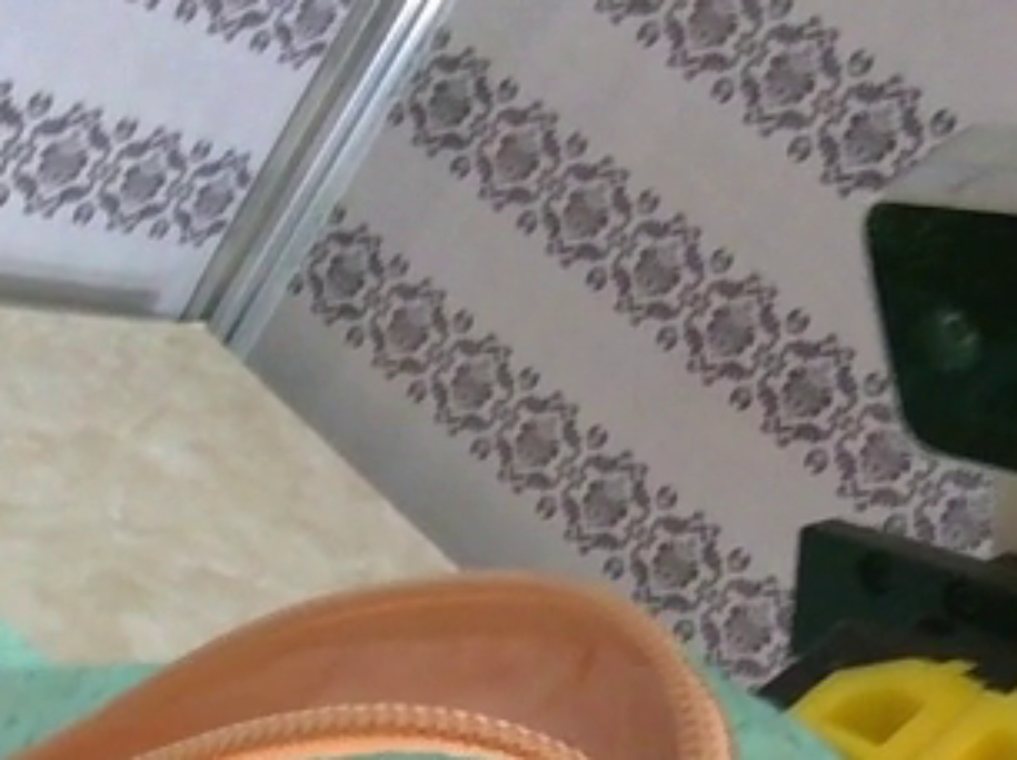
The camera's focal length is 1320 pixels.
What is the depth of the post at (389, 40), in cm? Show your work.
Real span ≈ 5.0 cm
Edges: (349, 16), (420, 59)
Span in pixels = √((420 − 349)² + (59 − 16)²) = 83 px
Distance = focal length × real span / span in pixels = 1320 × 5.0 / 83 = 79.5 cm
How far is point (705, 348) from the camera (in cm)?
78.2
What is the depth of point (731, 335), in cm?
77.4
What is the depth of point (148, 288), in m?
0.84
